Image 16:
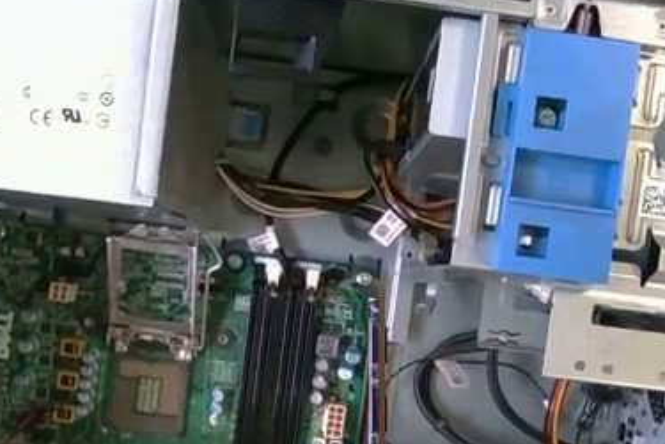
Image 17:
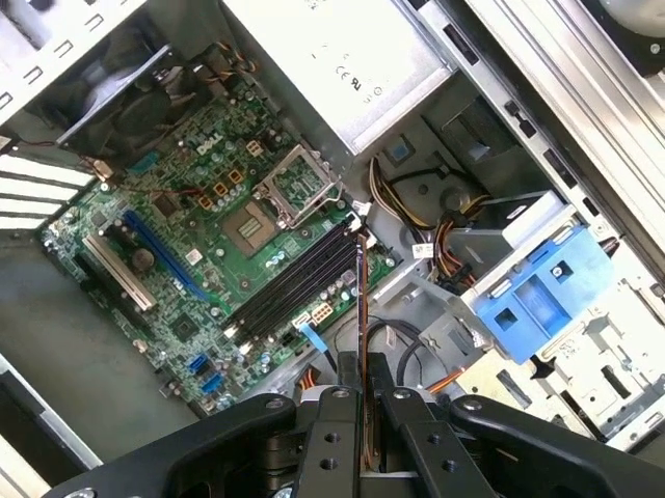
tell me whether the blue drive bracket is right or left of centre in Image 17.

right

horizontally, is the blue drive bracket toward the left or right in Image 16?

right

